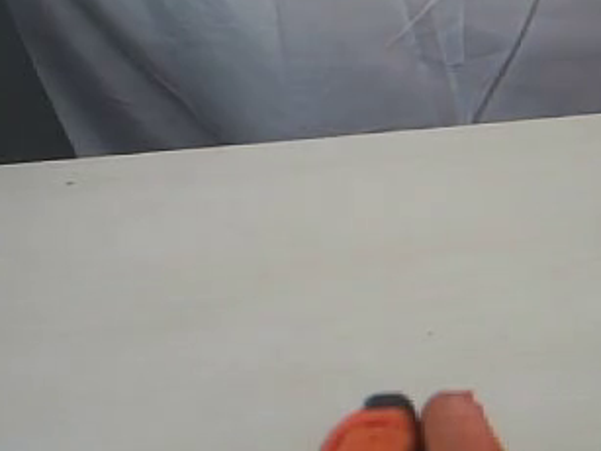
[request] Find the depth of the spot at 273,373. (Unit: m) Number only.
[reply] 0.460
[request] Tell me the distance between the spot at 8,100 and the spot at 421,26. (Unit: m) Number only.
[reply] 0.474
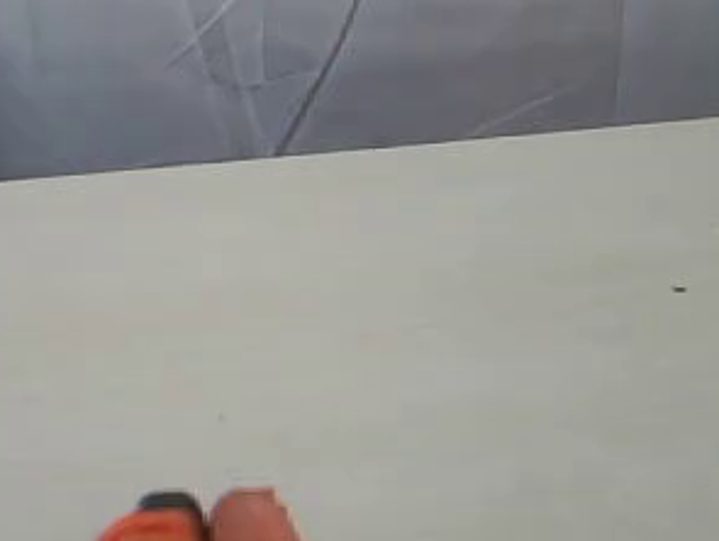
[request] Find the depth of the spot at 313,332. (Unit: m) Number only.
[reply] 0.535
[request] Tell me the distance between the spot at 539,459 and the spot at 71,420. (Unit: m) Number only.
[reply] 0.181
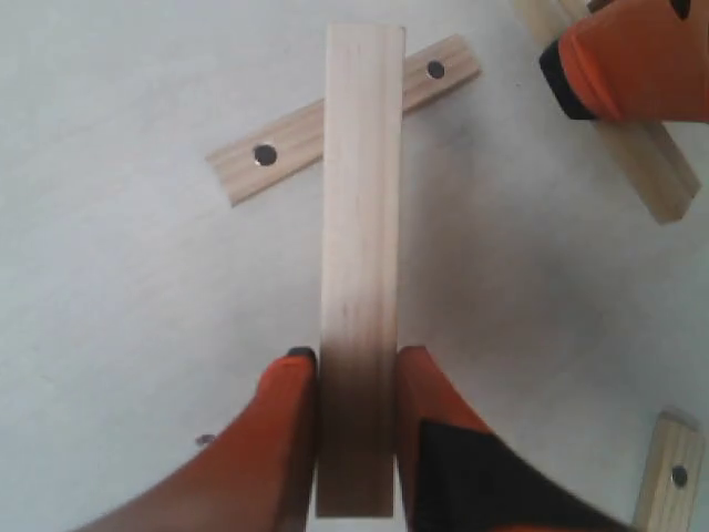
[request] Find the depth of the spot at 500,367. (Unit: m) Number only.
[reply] 0.192
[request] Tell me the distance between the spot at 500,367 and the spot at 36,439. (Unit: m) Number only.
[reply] 0.144
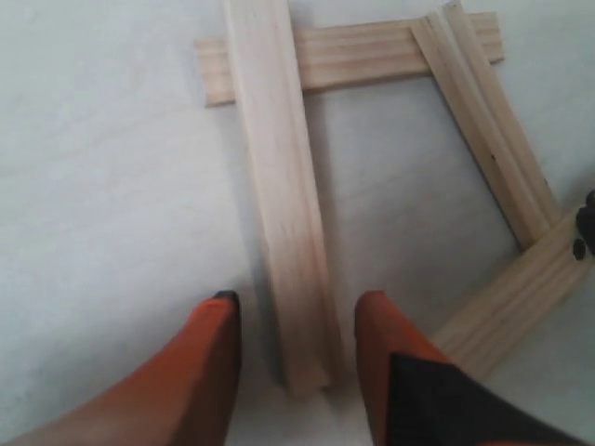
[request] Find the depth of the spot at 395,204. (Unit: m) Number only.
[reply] 0.145
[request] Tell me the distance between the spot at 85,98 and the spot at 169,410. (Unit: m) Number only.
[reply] 0.085
